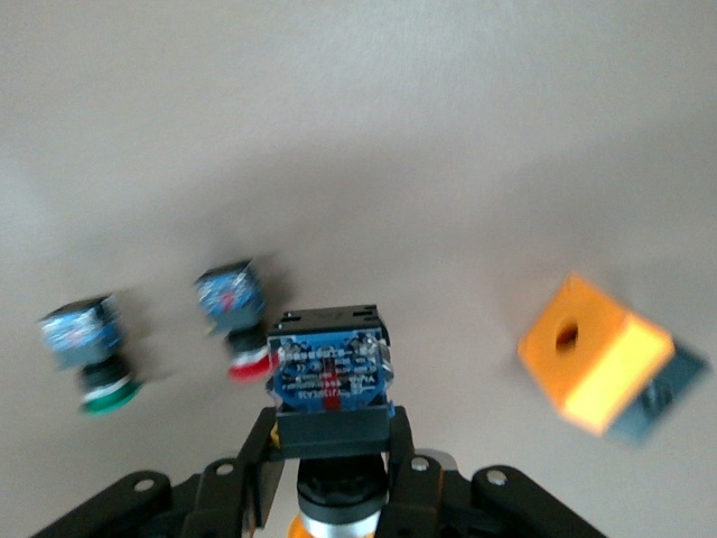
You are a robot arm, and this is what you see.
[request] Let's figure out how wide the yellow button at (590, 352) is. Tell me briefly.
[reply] About 8cm.
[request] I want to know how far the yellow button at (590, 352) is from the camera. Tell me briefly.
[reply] Around 27cm.
